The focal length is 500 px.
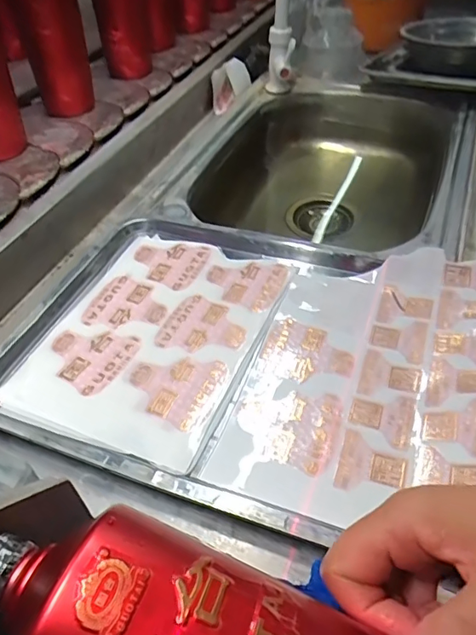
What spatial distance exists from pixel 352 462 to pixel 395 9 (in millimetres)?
818

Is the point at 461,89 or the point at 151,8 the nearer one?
the point at 461,89

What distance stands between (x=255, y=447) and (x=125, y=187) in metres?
0.46

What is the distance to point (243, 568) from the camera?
0.21 metres

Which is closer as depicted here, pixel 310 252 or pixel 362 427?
pixel 362 427

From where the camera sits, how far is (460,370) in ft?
1.25

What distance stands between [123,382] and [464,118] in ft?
1.92

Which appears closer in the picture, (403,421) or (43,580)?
(43,580)

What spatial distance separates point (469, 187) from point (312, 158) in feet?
0.90

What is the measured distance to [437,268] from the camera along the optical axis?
465mm

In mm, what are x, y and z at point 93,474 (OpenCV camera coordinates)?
(-101, 109, 347)

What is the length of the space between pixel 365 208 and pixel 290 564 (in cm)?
49.9

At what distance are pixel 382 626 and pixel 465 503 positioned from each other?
5.9 cm

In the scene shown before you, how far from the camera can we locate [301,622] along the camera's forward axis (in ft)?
0.63

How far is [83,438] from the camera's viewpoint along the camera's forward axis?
0.36 m

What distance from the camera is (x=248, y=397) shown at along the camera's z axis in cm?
39.2

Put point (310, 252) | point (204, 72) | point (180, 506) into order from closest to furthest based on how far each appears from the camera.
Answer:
point (180, 506)
point (310, 252)
point (204, 72)

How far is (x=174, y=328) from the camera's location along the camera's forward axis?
17.61 inches

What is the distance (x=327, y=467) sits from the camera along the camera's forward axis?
343 mm

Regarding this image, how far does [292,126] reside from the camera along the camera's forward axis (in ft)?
2.83

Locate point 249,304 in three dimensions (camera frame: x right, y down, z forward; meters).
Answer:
(0.010, -0.012, 0.463)

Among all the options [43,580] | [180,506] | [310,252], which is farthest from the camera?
[310,252]

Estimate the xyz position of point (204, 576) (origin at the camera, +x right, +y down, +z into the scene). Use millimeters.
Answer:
(-12, 93, 179)
